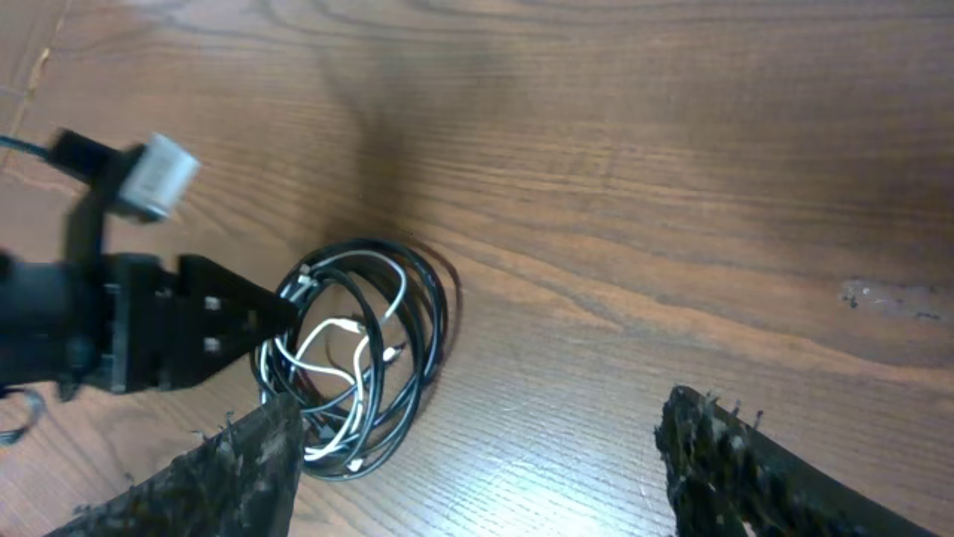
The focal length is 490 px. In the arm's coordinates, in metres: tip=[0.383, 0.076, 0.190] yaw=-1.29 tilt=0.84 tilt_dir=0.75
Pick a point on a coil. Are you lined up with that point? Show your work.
Coil: pixel (425, 322)
Spot straight below the gripper: (634, 426)
Error right in the picture ≈ -0.134 m
Error up in the picture ≈ 0.067 m
Picture right, in the arm's axes = (cos(yaw), sin(yaw)) = (cos(-1.29), sin(-1.29)) = (0.277, -0.961)
Picture up, in the arm's axes = (-sin(yaw), cos(yaw)) = (0.961, 0.277)
Move = error right * picture right + error up * picture up = -0.134 * (0.277, -0.961) + 0.067 * (0.961, 0.277) = (0.027, 0.147) m
New position = tip + move = (0.383, 0.076) + (0.027, 0.147) = (0.410, 0.223) m
Distance to move = sqrt(0.027^2 + 0.147^2) = 0.149 m
Lined up (within 0.02 m)? 0.149 >= 0.02, so no
